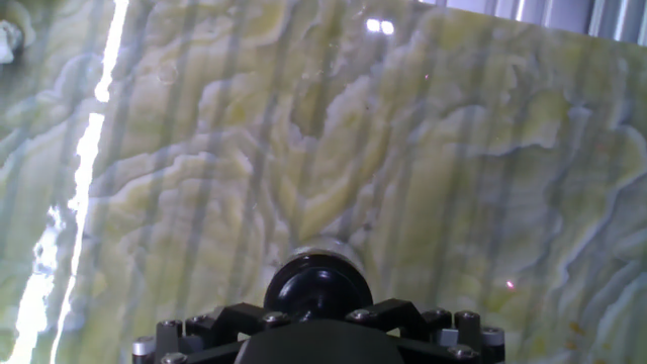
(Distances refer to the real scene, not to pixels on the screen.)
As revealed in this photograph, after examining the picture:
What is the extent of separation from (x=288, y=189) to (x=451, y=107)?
0.148 metres

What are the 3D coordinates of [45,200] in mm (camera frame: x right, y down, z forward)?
(-234, 19, 382)

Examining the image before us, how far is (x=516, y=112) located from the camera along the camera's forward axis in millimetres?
367

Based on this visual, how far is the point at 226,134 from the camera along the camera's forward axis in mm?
376

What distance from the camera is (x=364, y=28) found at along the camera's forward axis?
0.372 meters

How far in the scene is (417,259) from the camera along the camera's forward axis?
1.216 feet

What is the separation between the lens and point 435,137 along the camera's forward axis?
1.213 ft

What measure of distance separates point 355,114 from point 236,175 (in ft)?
0.361

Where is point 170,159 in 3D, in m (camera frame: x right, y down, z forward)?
(-0.129, -0.015, 0.378)

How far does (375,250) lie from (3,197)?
31.4cm

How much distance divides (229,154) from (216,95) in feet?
0.162

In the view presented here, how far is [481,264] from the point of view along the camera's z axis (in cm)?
36.8

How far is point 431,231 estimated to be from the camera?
14.57 inches

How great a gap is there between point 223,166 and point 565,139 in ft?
0.906

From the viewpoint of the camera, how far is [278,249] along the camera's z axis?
375 millimetres

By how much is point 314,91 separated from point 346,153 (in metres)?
0.057

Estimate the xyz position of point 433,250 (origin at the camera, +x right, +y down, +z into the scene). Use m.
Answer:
(0.086, 0.058, 0.370)

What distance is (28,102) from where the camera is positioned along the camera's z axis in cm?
38.3
